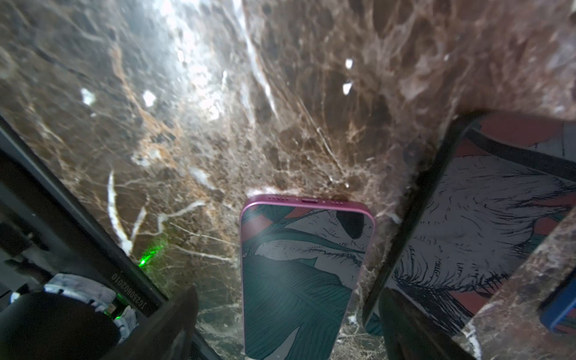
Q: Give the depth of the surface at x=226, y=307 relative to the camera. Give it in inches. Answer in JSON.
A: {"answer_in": 6.1}
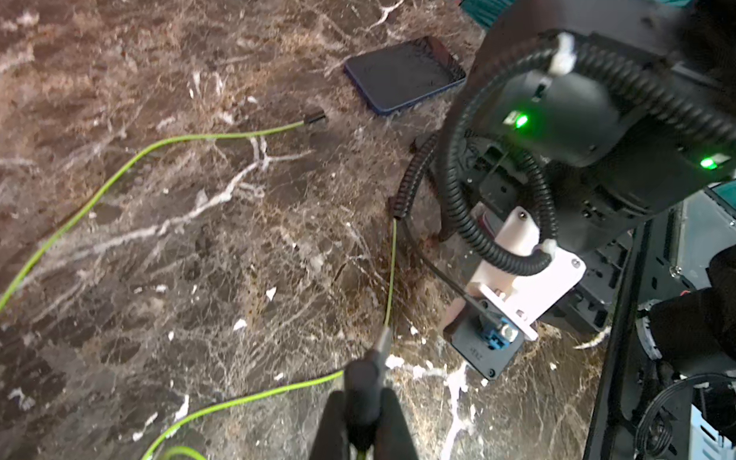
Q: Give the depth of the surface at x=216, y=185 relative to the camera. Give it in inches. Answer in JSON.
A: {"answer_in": 11.8}
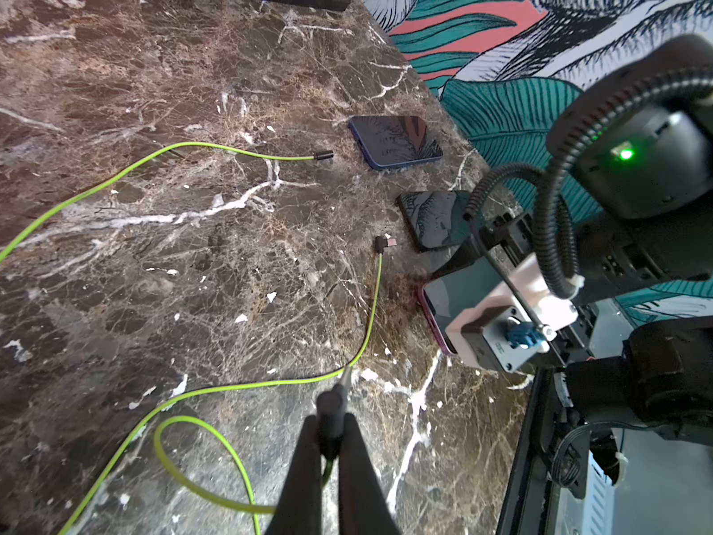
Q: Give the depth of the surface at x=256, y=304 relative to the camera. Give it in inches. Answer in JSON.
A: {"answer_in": 8.5}
